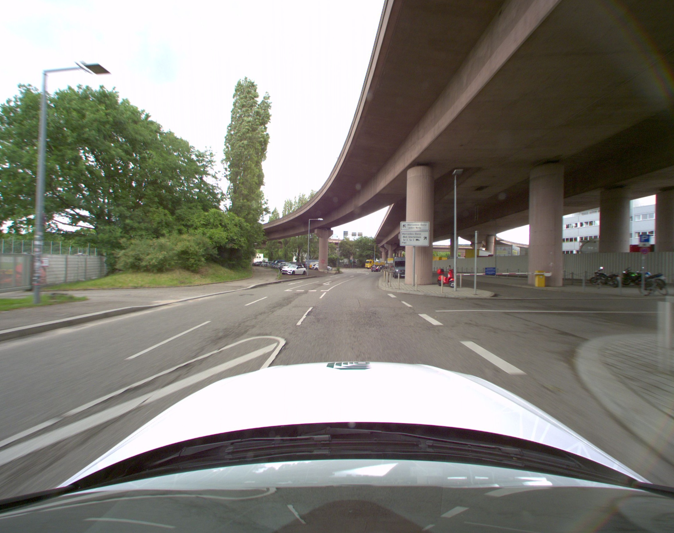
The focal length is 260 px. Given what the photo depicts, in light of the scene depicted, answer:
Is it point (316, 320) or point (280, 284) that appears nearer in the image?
point (316, 320)

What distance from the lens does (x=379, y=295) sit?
13.9 metres

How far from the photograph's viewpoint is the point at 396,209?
165 feet

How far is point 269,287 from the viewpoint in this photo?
20.8m

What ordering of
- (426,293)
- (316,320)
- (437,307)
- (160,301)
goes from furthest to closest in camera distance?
(426,293)
(160,301)
(437,307)
(316,320)

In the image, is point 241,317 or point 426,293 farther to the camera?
point 426,293

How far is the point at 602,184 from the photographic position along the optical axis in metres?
24.4

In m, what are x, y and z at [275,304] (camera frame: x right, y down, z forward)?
(-2.51, 1.53, 10.97)

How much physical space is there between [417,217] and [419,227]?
1.53m

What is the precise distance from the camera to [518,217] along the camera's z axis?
4237 centimetres

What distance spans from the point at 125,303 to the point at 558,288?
23052mm

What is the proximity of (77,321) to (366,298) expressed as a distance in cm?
999

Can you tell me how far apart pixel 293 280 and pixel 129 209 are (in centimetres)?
1648

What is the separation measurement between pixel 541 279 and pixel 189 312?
67.9 feet

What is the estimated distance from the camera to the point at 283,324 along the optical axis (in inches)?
280

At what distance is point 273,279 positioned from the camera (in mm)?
27098

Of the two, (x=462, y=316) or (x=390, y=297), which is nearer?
(x=462, y=316)

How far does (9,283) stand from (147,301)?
838 cm

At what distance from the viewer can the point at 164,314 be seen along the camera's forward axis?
893cm

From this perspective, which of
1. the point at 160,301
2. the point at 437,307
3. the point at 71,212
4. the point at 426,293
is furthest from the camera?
the point at 71,212

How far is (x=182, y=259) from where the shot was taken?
21220 mm

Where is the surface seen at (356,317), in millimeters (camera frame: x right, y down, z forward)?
(562, 1480, 7760)

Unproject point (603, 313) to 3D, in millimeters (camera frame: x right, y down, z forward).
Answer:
(9282, 1596, 8921)
